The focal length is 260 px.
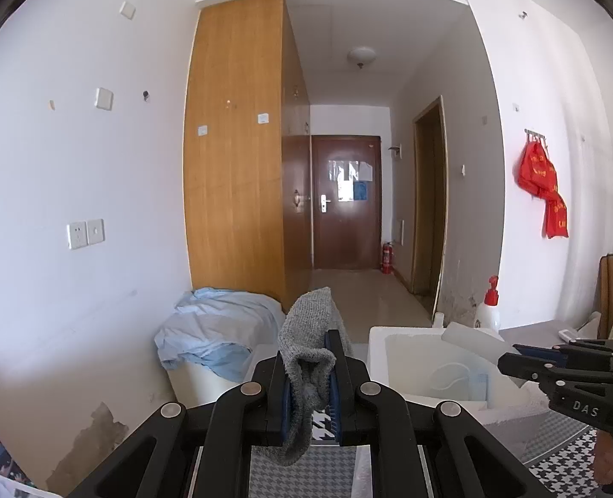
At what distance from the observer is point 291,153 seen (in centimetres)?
173.0

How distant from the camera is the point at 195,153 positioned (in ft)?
4.417

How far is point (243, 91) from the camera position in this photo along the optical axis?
1.263 metres

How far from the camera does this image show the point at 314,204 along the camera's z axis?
3.827m

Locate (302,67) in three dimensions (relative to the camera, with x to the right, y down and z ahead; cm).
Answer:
(-4.6, -196.9, 233.8)

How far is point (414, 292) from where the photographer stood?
2810 millimetres

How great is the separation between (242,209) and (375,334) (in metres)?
1.221

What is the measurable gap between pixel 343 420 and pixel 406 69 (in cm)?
312.2

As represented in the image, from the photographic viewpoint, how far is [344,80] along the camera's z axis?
267.8 cm

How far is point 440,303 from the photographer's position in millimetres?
2065

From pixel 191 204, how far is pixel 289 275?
73.3cm

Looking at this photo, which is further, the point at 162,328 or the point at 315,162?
the point at 315,162

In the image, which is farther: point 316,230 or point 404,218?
point 316,230

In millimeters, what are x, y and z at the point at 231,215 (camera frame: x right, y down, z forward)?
(-413, -190, 1402)

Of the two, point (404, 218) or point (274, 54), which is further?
point (404, 218)

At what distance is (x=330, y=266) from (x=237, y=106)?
9.789ft

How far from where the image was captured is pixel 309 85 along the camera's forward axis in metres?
2.850

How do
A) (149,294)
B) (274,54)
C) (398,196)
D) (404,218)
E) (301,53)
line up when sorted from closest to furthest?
(149,294)
(274,54)
(301,53)
(404,218)
(398,196)

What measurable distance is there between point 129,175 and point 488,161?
193.3 cm

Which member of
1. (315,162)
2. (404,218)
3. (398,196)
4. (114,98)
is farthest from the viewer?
(315,162)

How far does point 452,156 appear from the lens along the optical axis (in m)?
1.775

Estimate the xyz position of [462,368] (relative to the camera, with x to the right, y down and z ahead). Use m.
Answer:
(0.203, 0.151, 0.271)

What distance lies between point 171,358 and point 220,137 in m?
1.161
